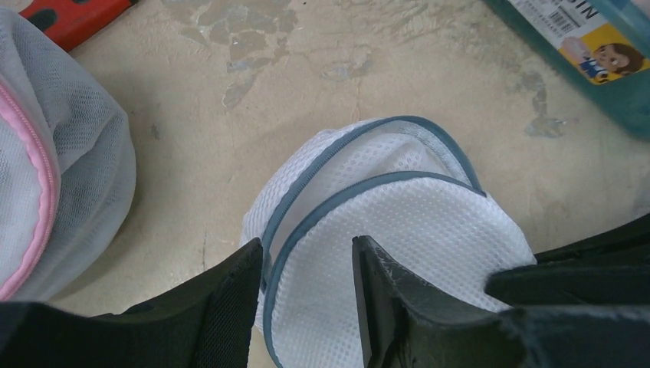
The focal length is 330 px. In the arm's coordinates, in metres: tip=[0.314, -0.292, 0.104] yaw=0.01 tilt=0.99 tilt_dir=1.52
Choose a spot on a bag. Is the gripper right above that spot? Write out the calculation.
Bag: at (378, 180)
Spot straight below the gripper: (310, 242)
Offset right in the image ≈ 0.034 m
Offset up in the image ≈ 0.032 m
Image right, in the arm's axes = (cos(yaw), sin(yaw)) = (cos(0.01), sin(0.01)) = (1.000, 0.010)
Image up, in the arm's axes = (-sin(yaw), cos(yaw)) = (-0.010, 1.000)
Move = offset right × image right + offset up × image up = 0.034 × (1.000, 0.010) + 0.032 × (-0.010, 1.000) = (0.034, 0.032) m
New position = tip + move = (0.314, -0.292) + (0.034, 0.032) = (0.348, -0.260) m
Distance to move = √(0.034² + 0.032²) = 0.047 m
Lined up (within 0.02 m)? 0.047 ≥ 0.02, so no
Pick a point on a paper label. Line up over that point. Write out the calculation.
Paper label: at (589, 42)
Spot straight below the gripper: (310, 242)
Offset right in the image ≈ 0.187 m
Offset up in the image ≈ 0.133 m
Image right, in the arm's axes = (cos(yaw), sin(yaw)) = (cos(0.01), sin(0.01)) = (1.000, 0.010)
Image up, in the arm's axes = (-sin(yaw), cos(yaw)) = (-0.010, 1.000)
Move = offset right × image right + offset up × image up = 0.187 × (1.000, 0.010) + 0.133 × (-0.010, 1.000) = (0.186, 0.135) m
New position = tip + move = (0.314, -0.292) + (0.186, 0.135) = (0.500, -0.157) m
Distance to move = √(0.186² + 0.135²) = 0.230 m
Lined up before the move (within 0.02 m)? 0.230 ≥ 0.02, so no
